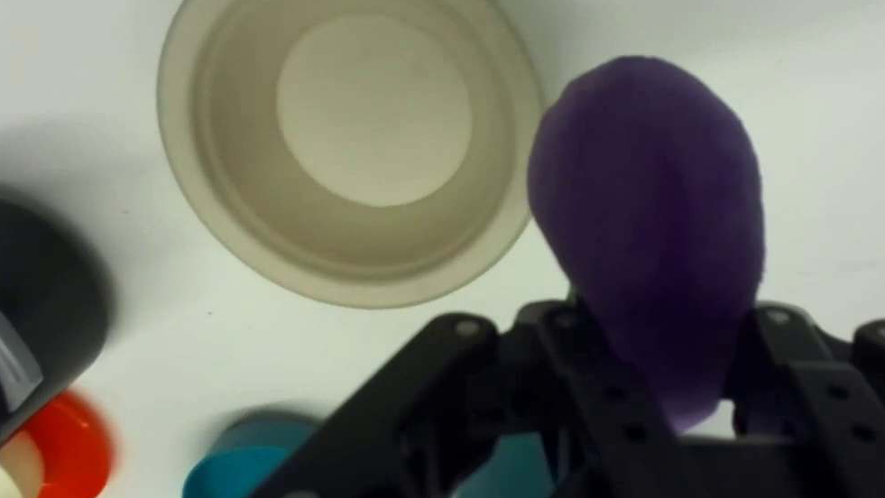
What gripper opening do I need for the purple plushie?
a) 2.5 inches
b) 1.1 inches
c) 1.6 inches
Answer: c) 1.6 inches
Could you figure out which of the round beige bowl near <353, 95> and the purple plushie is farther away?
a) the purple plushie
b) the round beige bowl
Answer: b) the round beige bowl
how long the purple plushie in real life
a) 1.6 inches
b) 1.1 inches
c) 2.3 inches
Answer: c) 2.3 inches
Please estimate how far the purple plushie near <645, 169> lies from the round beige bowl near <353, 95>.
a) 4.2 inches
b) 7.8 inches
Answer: b) 7.8 inches
